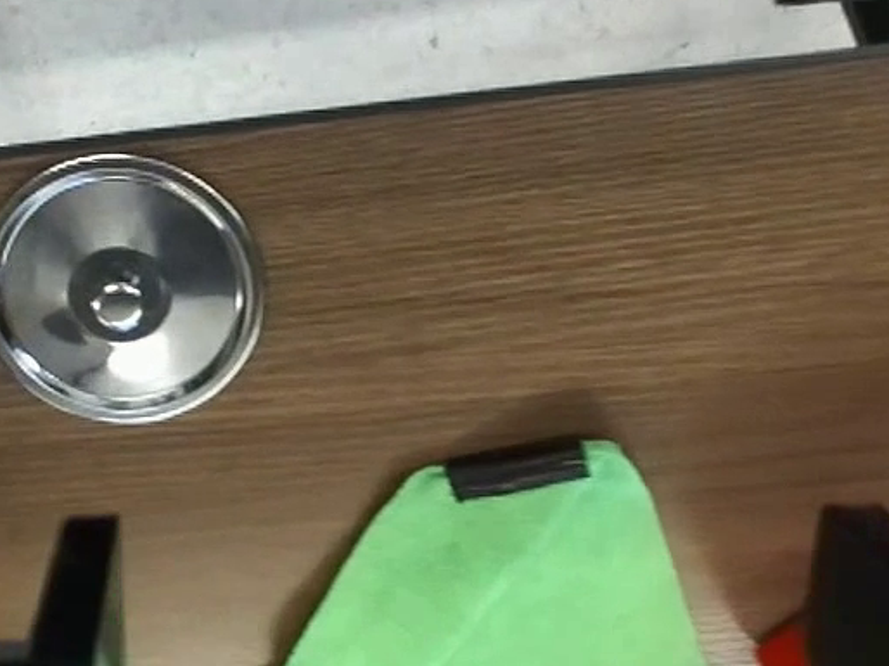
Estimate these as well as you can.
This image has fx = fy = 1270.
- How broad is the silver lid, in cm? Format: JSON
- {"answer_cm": 9.3}
